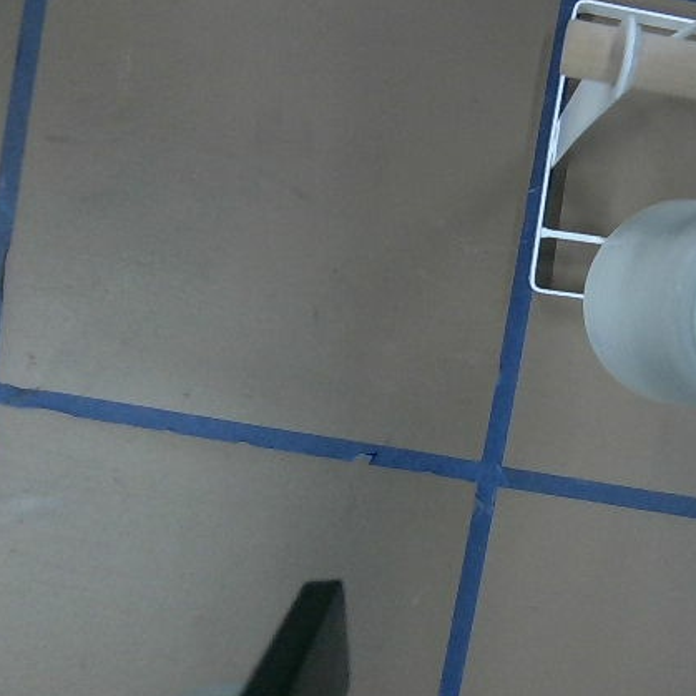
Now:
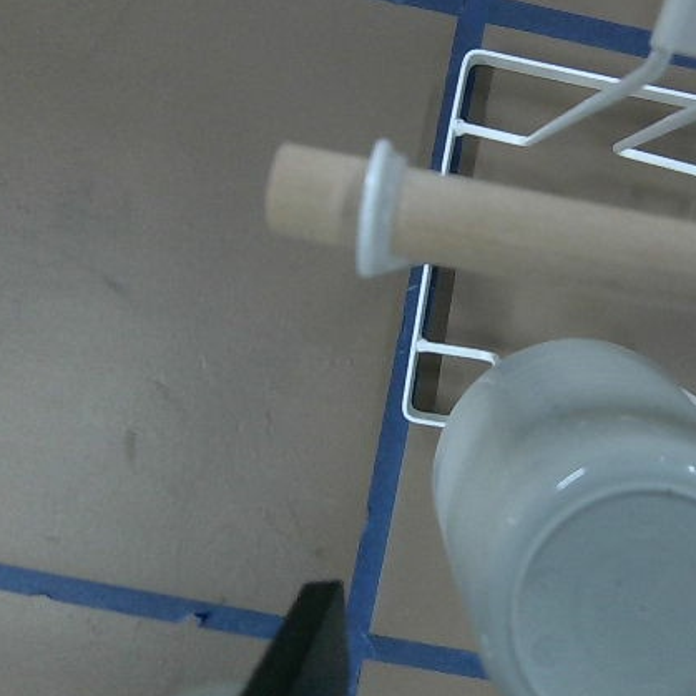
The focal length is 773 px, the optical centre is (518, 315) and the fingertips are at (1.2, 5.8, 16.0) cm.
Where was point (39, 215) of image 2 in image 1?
[240, 140]
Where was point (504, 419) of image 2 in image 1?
[660, 230]
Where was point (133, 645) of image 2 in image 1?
[316, 480]
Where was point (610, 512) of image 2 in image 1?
out of view
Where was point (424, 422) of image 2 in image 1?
[546, 292]
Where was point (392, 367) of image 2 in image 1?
[518, 254]
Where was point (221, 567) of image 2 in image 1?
[386, 415]
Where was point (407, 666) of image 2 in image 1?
[531, 492]
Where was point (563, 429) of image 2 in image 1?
out of view
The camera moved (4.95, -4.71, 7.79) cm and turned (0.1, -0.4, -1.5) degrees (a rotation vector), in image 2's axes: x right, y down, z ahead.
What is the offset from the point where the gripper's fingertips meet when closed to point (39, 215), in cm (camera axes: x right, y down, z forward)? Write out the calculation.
Match in image 1: (240, 140)
Lens distortion: small
With the camera's turn undone = (240, 140) rotated by (-0.1, 0.4, 1.5) degrees = (251, 135)
Shift in x = 251 - 39 = 212 px
Pixels from centre = 251 - 518 = -267 px
Depth = (focal length * move right - pixels from centre * move ahead) / shift = (773 * 4.95 - (-267) * 7.79) / 212 = (3826.35 - (-2079.93)) / 212 = 5906.28 / 212 = 27.9 cm
Right of the camera = (x - centre x) * depth / focal length = (39 - 518) * 27.9 / 773 = -17.3 cm
Down from the camera = (y - centre y) * depth / focal length = (215 - 315) * 27.9 / 773 = -3.6 cm
From the fingertips = (right, down, depth) - fingertips = (-17.3, -3.6, 27.9) - (1.2, 5.8, 16.0) = (-18.5, -9.4, 11.9) cm
Between the fingers? no
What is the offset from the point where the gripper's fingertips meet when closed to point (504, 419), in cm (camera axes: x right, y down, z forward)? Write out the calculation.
Match in image 1: (660, 230)
Lens distortion: small
With the camera's turn undone = (660, 230) rotated by (-0.1, 0.4, 1.5) degrees = (668, 235)
Shift in y = 235 - 419 = -184 px
Pixels from centre = 235 - 315 = -80 px
Depth = (focal length * move down - pixels from centre * move ahead) / shift = (773 * (-4.71) - (-80) * 7.79) / (-184) = (-3640.83 - (-623.2)) / (-184) = -3017.63 / (-184) = 16.4 cm
Right of the camera = (x - centre x) * depth / focal length = (504 - 518) * 16.4 / 773 = -0.3 cm
Down from the camera = (y - centre y) * depth / focal length = (419 - 315) * 16.4 / 773 = 2.2 cm
From the fingertips = (right, down, depth) - fingertips = (-0.3, 2.2, 16.4) - (1.2, 5.8, 16.0) = (-1.5, -3.6, 0.4) cm
Between the fingers? no
